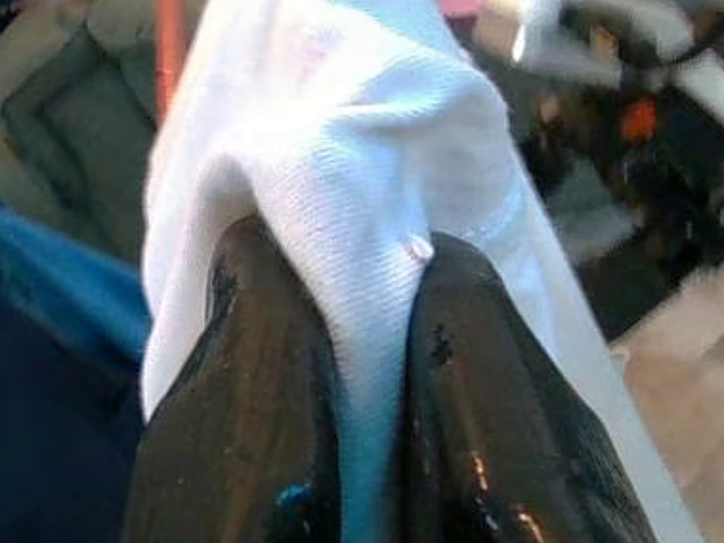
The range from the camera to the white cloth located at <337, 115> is 8 centimeters.
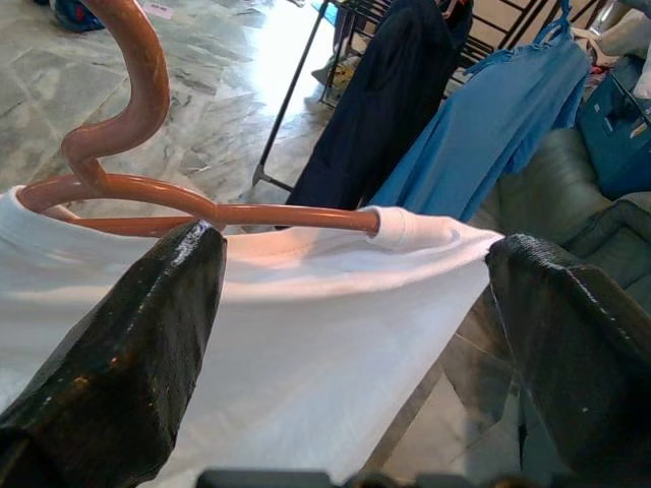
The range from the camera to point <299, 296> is 21 centimeters.
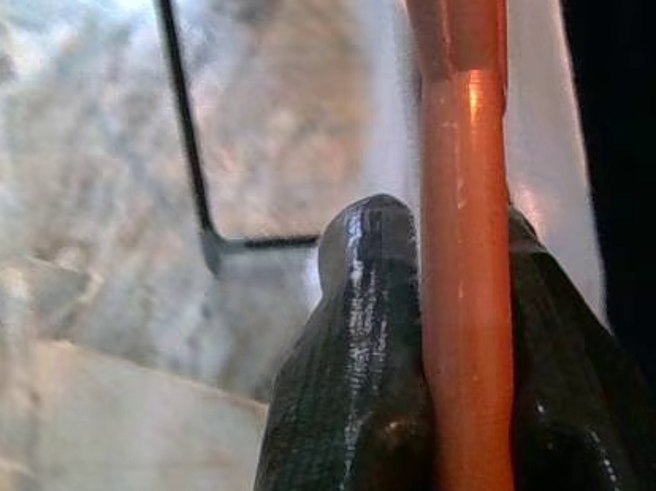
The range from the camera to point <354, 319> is 6 centimeters.
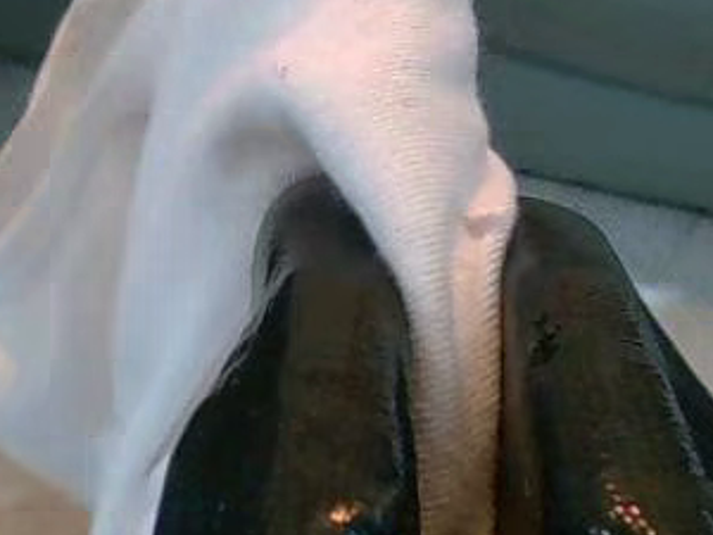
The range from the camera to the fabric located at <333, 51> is 9 centimeters.
